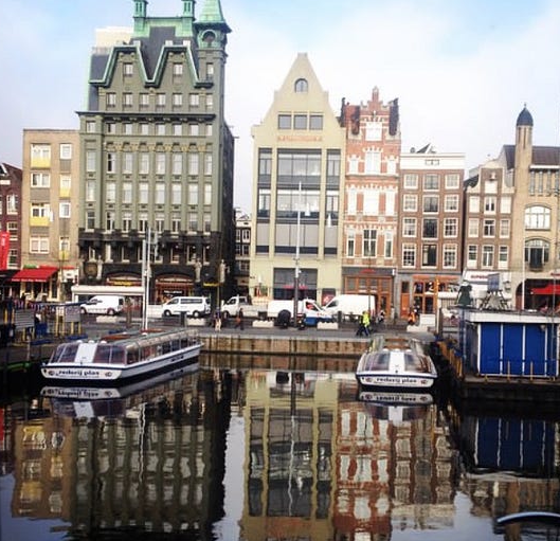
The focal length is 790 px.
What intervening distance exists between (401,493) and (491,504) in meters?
1.89

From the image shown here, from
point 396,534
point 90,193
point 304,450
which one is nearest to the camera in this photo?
point 396,534

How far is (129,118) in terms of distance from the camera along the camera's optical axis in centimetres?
6724

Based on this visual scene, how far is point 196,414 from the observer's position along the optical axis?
26.0 meters

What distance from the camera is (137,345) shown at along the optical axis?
33.7 m

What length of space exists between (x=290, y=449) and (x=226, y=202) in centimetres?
5181

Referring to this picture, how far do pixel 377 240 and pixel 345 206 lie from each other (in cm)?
378

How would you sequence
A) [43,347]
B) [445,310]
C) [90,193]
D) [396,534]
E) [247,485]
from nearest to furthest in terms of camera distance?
[396,534] → [247,485] → [43,347] → [445,310] → [90,193]

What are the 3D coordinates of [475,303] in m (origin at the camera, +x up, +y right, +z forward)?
(-1.80, 10.77, 42.95)

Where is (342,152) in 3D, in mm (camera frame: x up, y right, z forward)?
(9447, 5038, 63735)

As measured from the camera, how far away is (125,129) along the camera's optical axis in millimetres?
67414

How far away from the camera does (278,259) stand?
212 feet

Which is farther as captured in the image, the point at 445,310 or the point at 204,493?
the point at 445,310

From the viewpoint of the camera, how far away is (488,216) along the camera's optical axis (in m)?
61.1

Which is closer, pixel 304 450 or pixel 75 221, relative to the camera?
pixel 304 450

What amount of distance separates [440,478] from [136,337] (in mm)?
19653

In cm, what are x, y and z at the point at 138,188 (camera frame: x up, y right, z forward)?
(680, -1184, 6692)

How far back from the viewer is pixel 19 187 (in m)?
70.1

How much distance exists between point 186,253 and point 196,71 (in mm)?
15372

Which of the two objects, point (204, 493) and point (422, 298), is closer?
point (204, 493)

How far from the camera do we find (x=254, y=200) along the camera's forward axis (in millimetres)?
64988

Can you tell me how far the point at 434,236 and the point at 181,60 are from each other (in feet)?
84.6

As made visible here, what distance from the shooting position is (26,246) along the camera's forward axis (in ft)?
226
